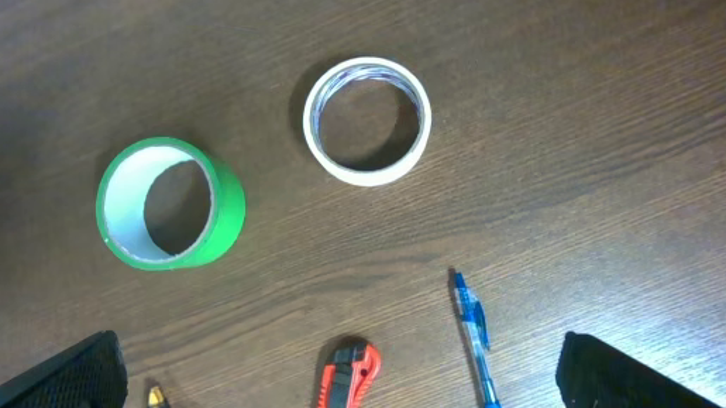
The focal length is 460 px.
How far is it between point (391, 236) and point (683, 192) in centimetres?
20.7

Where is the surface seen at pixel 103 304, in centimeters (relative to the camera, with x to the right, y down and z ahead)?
(-20.1, 7.7, 34.7)

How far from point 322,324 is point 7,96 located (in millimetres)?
329

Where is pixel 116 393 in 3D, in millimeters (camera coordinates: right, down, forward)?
(-50, 38, 91)

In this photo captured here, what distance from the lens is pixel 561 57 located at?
344 millimetres

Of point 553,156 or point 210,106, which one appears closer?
point 553,156

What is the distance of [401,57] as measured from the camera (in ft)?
1.15

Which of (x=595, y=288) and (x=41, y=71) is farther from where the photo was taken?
(x=41, y=71)

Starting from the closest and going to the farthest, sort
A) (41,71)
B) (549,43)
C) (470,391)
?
(470,391) < (549,43) < (41,71)

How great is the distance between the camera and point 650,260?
325 millimetres

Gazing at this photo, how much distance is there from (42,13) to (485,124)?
0.39 metres

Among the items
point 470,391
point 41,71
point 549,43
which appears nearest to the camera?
point 470,391

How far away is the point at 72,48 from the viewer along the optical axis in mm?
373

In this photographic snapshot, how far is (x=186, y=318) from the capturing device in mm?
342

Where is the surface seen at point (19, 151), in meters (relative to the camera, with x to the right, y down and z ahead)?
(-0.287, -0.043, 0.366)

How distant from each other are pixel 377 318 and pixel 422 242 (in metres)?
0.06

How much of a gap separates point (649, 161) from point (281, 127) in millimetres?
270

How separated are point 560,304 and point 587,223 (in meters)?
0.06

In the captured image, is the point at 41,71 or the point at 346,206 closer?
the point at 346,206

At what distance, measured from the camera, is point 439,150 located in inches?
13.47

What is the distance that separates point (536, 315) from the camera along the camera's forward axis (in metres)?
0.33

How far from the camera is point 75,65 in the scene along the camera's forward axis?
1.217 ft

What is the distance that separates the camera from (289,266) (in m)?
0.34
